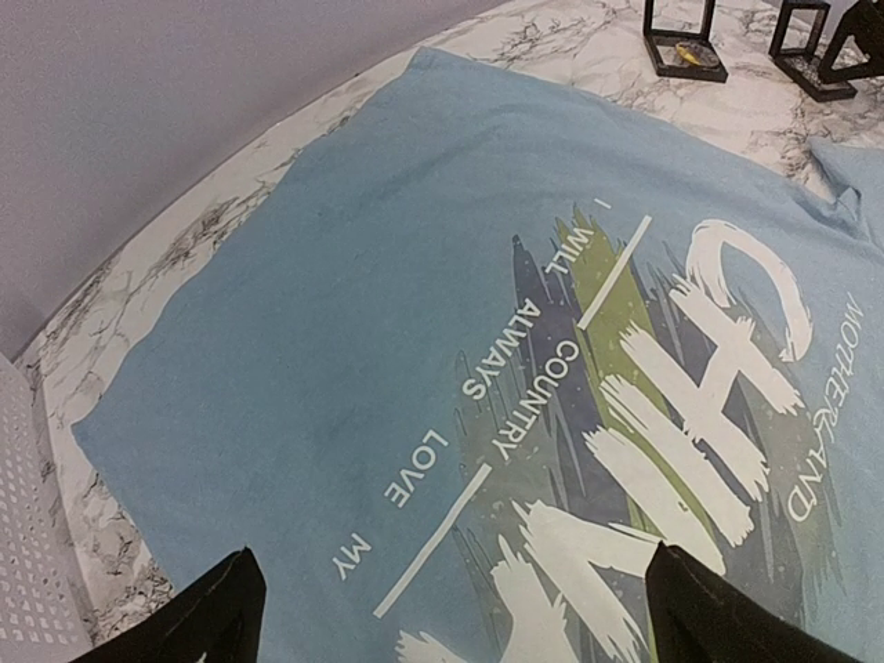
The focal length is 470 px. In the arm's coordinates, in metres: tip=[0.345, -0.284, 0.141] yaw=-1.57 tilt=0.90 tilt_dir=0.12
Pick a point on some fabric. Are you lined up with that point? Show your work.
Fabric: at (522, 337)
Where the gripper would land if lowered vertically: (497, 567)
Error right in the picture ≈ 0.020 m
Error up in the picture ≈ 0.122 m
Picture right, in the arm's axes = (cos(yaw), sin(yaw)) = (cos(-1.57), sin(-1.57)) = (0.001, -1.000)
Picture up, in the arm's axes = (-sin(yaw), cos(yaw)) = (1.000, 0.001)
Move = error right · picture right + error up · picture up = 0.020 · (0.001, -1.000) + 0.122 · (1.000, 0.001) = (0.122, -0.020) m
New position = tip + move = (0.345, -0.284) + (0.122, -0.020) = (0.467, -0.304) m
Length of the move = √(0.122² + (-0.020)²) = 0.124 m
Lined up (within 0.02 m)? 0.124 ≥ 0.02, so no
